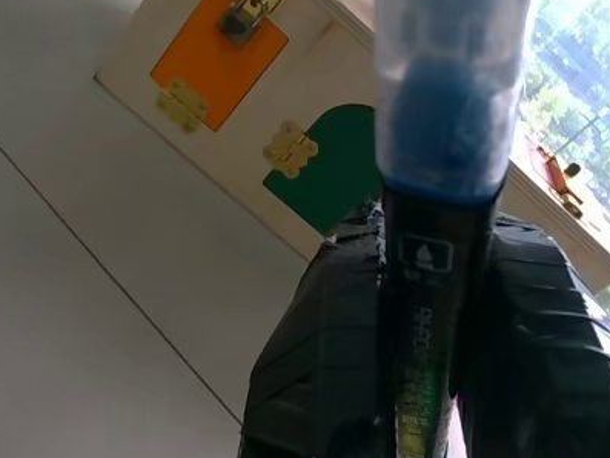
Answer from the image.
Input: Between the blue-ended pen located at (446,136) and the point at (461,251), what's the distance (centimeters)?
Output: about 1.3 cm
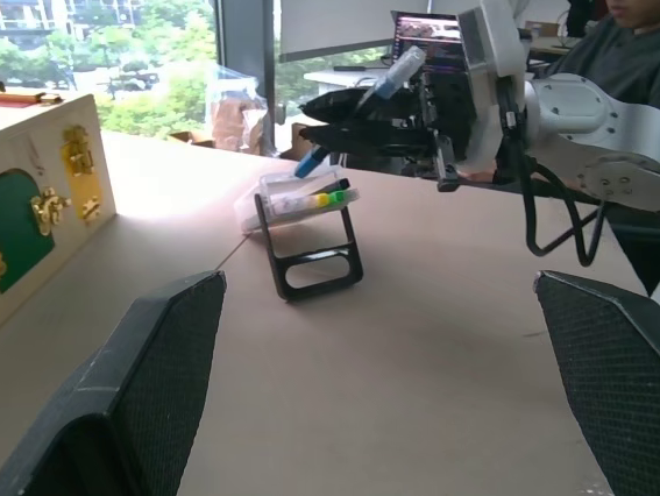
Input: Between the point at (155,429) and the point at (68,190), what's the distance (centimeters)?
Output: about 41.1 cm
